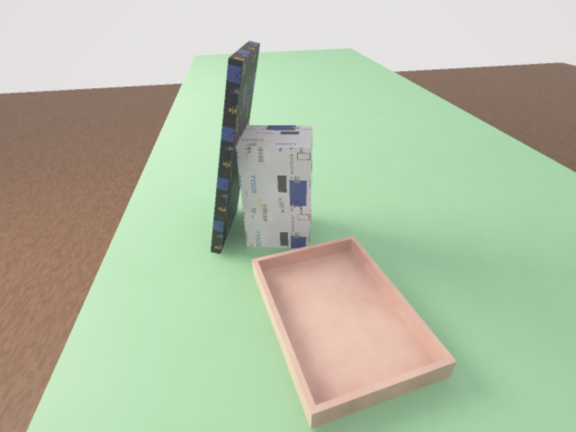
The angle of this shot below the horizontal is 34 deg.
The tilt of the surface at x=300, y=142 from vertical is 90 deg.
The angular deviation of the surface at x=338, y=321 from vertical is 90 deg.
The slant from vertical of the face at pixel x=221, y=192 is 0 deg.
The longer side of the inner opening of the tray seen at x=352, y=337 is 19.1 cm.
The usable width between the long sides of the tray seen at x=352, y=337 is 13.1 cm.
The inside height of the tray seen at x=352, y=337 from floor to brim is 1.9 cm.
